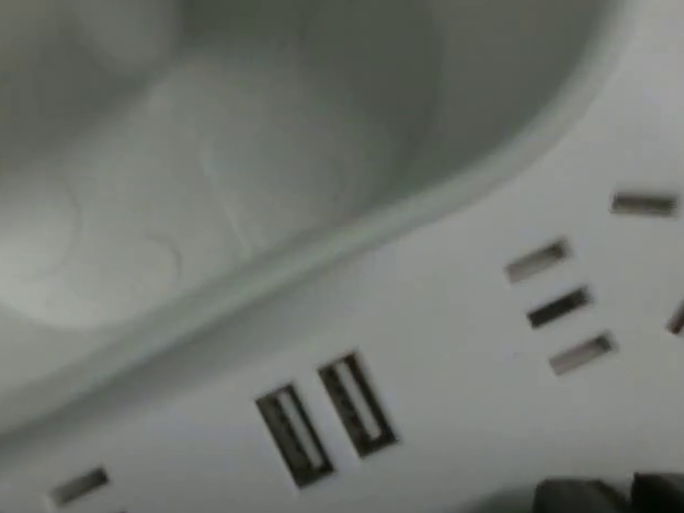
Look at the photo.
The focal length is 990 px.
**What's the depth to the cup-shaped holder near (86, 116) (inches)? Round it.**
5

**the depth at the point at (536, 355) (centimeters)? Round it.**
12

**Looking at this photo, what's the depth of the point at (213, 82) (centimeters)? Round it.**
14

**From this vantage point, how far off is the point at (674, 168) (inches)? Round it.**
5

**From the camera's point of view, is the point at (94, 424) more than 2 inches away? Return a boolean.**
True

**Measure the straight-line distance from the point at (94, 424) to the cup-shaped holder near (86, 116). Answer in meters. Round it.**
0.04

